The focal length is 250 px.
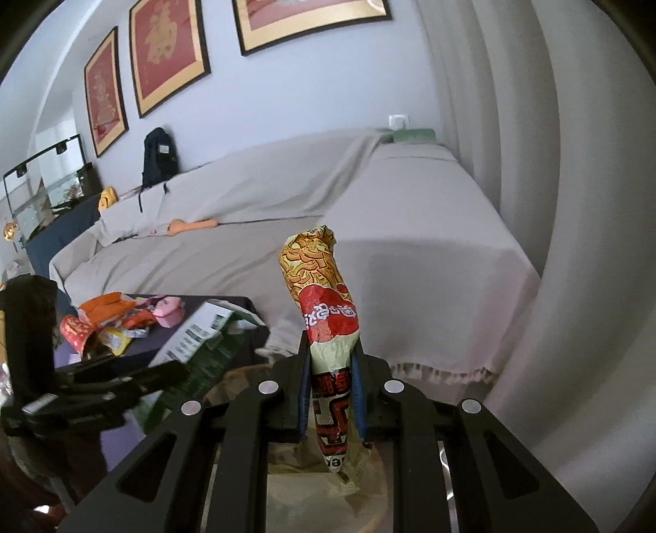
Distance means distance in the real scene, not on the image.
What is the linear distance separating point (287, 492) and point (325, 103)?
119.9 centimetres

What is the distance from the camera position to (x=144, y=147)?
4.110 feet

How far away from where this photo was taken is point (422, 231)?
10.30 inches

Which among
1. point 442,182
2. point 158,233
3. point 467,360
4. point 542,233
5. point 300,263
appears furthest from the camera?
point 158,233

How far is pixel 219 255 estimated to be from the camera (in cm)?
74.3

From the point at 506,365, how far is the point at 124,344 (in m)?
0.668

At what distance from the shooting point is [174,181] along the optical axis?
1074 mm

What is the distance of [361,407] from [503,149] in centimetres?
33.9

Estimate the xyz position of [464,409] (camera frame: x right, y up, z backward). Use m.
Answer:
(0.043, -0.042, -0.063)

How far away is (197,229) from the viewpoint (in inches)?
41.09

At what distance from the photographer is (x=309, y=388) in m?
0.092

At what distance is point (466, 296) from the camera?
0.857 ft

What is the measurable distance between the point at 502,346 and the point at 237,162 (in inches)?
42.30

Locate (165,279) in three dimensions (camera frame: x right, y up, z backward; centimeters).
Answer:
(-51.8, -1.2, -69.1)

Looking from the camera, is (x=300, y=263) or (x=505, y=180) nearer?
(x=300, y=263)

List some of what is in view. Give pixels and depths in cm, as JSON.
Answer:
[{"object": "dark backpack", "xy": [160, 158], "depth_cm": 113.1}]

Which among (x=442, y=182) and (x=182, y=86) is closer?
(x=442, y=182)

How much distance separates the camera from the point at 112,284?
84.7 centimetres
